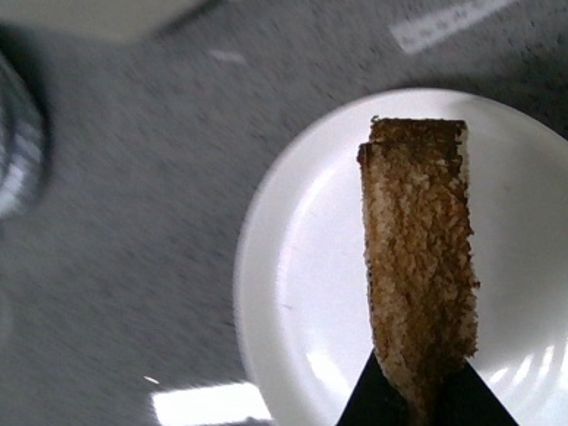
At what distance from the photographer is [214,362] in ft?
1.087

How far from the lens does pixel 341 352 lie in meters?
0.272

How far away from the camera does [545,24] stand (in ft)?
0.678

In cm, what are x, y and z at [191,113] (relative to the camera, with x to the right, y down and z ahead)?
(-5.1, -5.5, 33.1)

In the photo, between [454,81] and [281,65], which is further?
[281,65]

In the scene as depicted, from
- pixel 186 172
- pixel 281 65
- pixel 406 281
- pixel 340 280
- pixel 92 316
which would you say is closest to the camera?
pixel 406 281

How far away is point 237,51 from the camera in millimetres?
306

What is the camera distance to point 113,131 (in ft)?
1.239

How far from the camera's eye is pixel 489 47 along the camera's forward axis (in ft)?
0.724

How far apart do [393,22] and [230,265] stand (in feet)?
0.497

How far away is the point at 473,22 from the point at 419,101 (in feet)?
0.132

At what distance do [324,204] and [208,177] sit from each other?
8.5 cm

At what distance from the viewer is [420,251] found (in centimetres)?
8.3

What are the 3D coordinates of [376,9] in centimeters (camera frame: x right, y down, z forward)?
(4.1, -8.9, 25.2)

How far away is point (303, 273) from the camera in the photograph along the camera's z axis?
0.280 m

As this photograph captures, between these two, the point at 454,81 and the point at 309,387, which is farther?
the point at 309,387

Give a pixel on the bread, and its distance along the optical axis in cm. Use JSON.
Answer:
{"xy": [420, 242], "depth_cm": 8.3}

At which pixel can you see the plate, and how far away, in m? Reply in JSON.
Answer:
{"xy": [567, 267], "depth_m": 0.203}

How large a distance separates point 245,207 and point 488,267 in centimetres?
13.4
